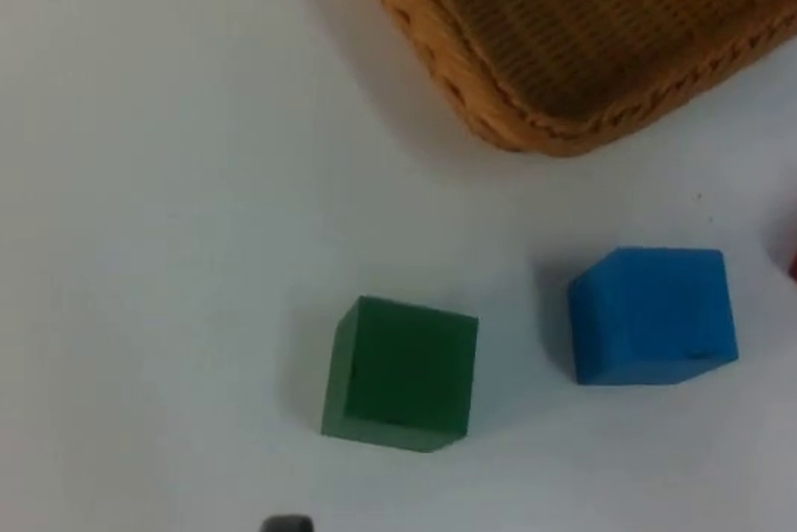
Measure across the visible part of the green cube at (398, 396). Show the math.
Actual size ≈ 6.0 cm
Edge pixels: (390, 446), (414, 306)
Size in pixels = √((414 − 390)² + (446 − 306)²) = 142 px
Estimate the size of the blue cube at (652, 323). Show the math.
Actual size ≈ 6.3 cm
Edge pixels: (650, 248), (654, 384)
Size in pixels = √((654 − 650)² + (384 − 248)²) = 136 px
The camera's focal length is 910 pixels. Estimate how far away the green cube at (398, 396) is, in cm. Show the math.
Depth = focal length × actual size / size in pixels = 910 × 6.0 / 142 = 38.5 cm
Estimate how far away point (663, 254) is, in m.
0.391
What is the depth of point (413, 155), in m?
0.437
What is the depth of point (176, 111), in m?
0.419
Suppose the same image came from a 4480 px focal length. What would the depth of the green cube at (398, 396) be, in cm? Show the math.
Depth = focal length × actual size / size in pixels = 4480 × 6.0 / 142 = 189.3 cm
